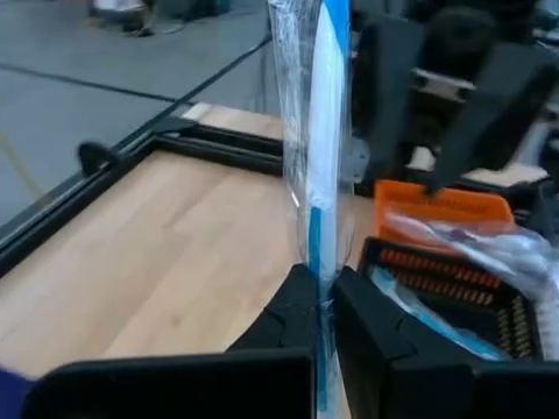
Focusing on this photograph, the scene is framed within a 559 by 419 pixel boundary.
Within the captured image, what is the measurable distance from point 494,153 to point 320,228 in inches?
4.93

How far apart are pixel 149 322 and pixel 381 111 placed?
1.007ft

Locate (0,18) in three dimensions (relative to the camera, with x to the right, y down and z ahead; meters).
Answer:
(-3.036, -2.087, 4.173)

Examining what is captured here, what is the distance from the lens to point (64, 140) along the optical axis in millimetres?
2266

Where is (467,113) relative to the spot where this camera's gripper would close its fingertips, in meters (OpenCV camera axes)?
(0.059, -0.057, 0.034)

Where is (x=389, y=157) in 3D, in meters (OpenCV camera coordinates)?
(0.041, -0.019, 0.141)

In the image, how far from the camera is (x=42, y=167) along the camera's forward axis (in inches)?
80.63

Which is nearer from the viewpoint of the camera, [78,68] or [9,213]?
[9,213]

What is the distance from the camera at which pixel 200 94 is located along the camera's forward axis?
2804 mm

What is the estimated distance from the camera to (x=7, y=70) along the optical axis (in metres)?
3.068

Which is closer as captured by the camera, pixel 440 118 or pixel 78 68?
pixel 440 118

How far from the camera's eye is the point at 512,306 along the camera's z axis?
1.121 feet

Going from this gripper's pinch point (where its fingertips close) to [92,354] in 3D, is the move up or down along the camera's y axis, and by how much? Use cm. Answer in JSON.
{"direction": "down", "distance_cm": 10.9}

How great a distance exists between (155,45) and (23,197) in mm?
2342

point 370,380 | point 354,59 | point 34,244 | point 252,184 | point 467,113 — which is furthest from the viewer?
point 252,184

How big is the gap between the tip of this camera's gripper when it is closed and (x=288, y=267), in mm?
315

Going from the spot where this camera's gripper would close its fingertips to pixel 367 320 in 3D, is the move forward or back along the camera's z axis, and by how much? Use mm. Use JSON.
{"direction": "back", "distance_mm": 37}

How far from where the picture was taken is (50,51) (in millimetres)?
3429

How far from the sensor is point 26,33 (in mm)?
3816

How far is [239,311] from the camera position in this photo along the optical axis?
37.5 cm

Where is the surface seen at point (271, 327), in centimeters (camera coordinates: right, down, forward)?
(-0.1, 2.2, 6.9)

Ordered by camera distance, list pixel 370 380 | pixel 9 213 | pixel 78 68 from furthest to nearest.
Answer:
pixel 78 68 → pixel 9 213 → pixel 370 380

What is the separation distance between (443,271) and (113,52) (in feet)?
12.513

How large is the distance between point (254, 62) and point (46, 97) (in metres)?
1.648

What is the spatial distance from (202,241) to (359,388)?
0.389 m

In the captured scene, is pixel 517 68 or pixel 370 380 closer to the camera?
pixel 370 380

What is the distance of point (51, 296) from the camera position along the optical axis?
384mm
